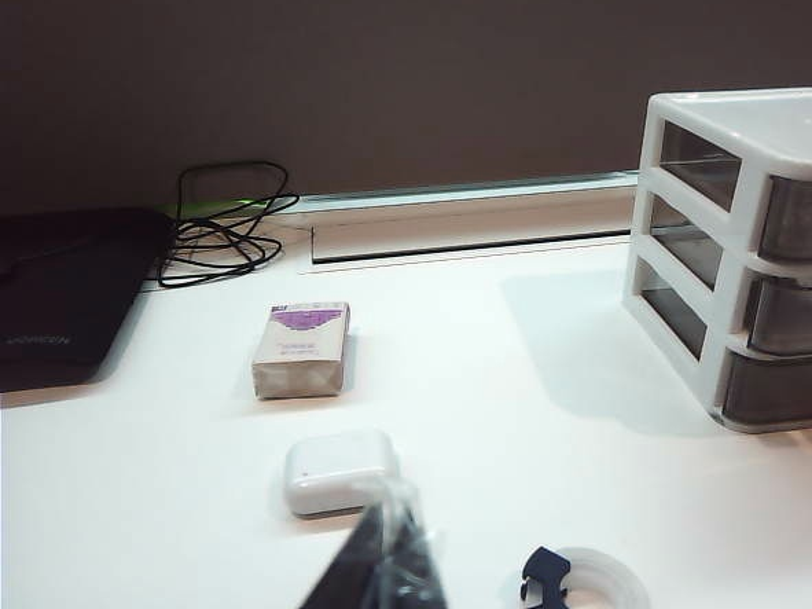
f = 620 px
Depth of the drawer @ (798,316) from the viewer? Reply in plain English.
That's 31.8 centimetres.

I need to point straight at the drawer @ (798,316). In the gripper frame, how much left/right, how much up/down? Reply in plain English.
You'd move 18.3 centimetres right and 9.1 centimetres down.

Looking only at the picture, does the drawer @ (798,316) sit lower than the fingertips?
No.

